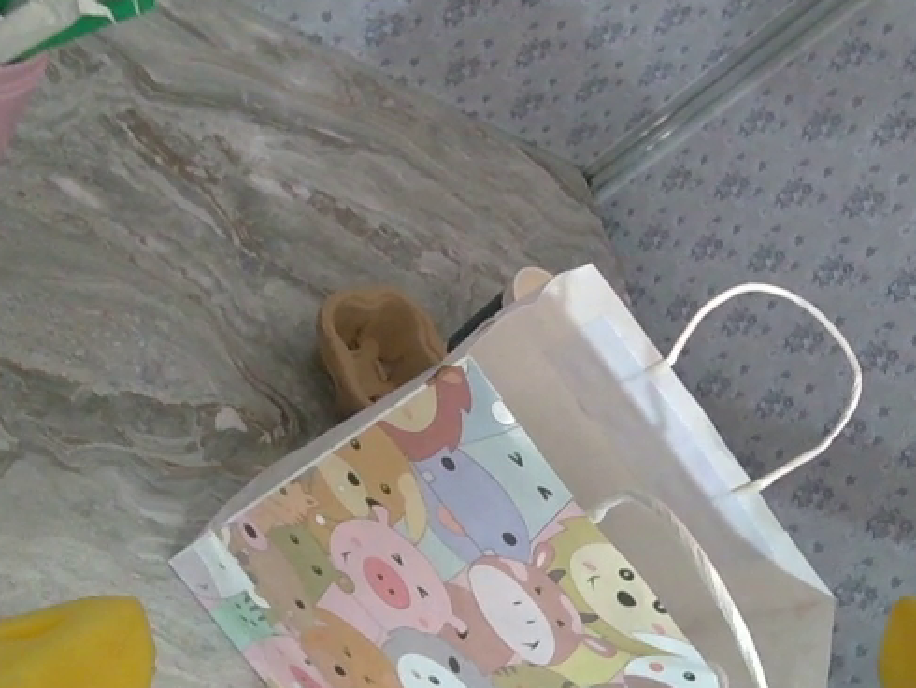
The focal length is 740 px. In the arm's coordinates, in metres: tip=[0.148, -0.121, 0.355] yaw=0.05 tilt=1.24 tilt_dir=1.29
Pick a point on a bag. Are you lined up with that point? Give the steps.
Bag: pixel (518, 589)
Where the gripper would land if lowered vertically: below the image
Error right in the image: about 0.126 m
Error up in the image: about 0.076 m
Image right, in the arm's axes = (cos(yaw), sin(yaw)) = (cos(0.05), sin(0.05)) = (0.999, 0.050)
Image up, in the arm's axes = (-sin(yaw), cos(yaw)) = (-0.050, 0.999)
Move = error right * image right + error up * image up = 0.126 * (0.999, 0.050) + 0.076 * (-0.050, 0.999) = (0.122, 0.082) m
Goal = tip + move = (0.148, -0.121) + (0.122, 0.082) = (0.270, -0.039) m
Length of the move = sqrt(0.122^2 + 0.082^2) = 0.147 m
Lined up (within 0.02 m)? 0.147 >= 0.02, so no
